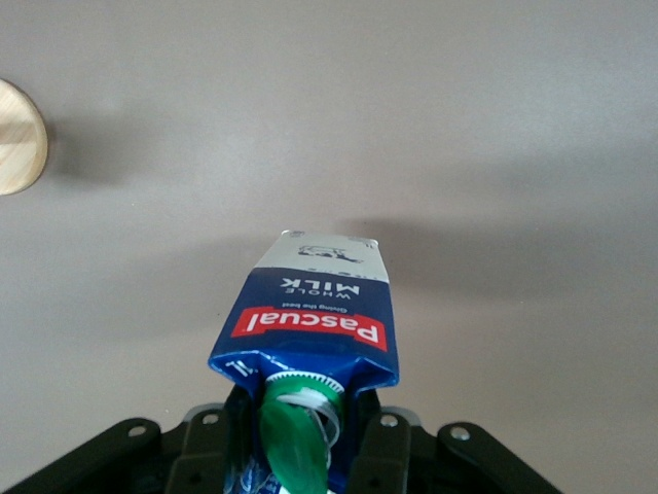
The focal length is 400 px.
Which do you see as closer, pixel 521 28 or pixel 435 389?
pixel 521 28

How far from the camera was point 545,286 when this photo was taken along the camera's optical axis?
0.448 meters

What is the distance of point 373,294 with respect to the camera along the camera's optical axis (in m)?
0.171

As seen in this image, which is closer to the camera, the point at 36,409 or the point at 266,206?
the point at 266,206

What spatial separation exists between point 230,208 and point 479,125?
285mm

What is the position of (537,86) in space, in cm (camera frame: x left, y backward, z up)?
(-21.0, -40.5, 16.9)

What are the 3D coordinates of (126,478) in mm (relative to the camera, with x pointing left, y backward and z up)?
(53, -102, -59)

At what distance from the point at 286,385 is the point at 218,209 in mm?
356

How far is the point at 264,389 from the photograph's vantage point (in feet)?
0.451

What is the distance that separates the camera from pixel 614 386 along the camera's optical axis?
18.38 inches

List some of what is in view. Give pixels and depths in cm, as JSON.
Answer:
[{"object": "milk", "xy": [307, 315], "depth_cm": 15.0}]

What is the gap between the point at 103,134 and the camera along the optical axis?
0.445 metres

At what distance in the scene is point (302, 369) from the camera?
0.430ft

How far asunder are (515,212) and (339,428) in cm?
37.4

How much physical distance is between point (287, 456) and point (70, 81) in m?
0.485

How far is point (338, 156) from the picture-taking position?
0.433 meters

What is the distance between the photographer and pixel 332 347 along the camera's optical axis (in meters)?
0.133

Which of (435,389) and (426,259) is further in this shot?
(435,389)
